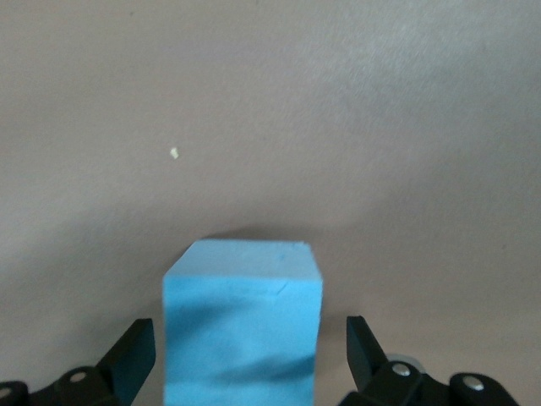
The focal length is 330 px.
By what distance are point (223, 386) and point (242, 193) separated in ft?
0.294

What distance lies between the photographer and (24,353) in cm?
18.3

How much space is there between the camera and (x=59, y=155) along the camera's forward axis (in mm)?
168

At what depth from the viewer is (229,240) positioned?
0.569 feet

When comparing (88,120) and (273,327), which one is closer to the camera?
(273,327)

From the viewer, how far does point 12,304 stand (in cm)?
17.9

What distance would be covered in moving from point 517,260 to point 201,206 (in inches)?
6.96

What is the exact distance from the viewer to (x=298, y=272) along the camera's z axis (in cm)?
12.7

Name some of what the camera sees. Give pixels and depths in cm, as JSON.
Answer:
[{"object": "blue block", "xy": [243, 325], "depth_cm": 12.0}]

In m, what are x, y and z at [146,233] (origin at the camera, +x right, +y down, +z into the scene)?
(-0.067, 0.015, 0.174)

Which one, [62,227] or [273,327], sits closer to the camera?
[273,327]

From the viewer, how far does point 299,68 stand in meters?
0.164

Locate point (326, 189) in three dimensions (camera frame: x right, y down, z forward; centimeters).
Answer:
(2.9, -0.8, 17.3)

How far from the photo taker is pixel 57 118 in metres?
0.165

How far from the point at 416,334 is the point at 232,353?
0.387 ft

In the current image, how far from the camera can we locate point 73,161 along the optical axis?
168 mm

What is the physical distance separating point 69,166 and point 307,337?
14.5 cm
